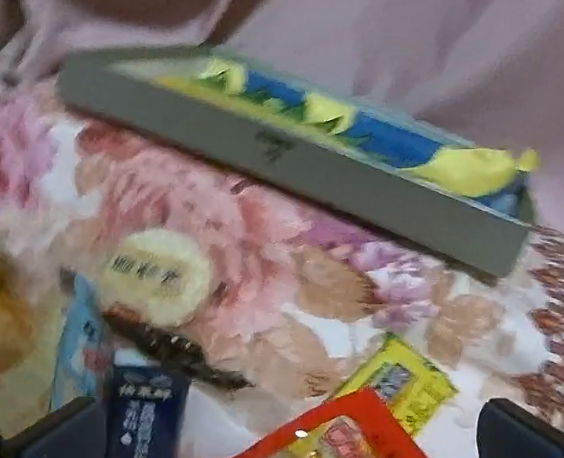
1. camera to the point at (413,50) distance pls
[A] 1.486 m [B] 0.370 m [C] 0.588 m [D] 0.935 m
C
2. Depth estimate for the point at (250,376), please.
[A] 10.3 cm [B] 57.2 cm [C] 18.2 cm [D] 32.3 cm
D
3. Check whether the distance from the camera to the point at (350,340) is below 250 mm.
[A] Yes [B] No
B
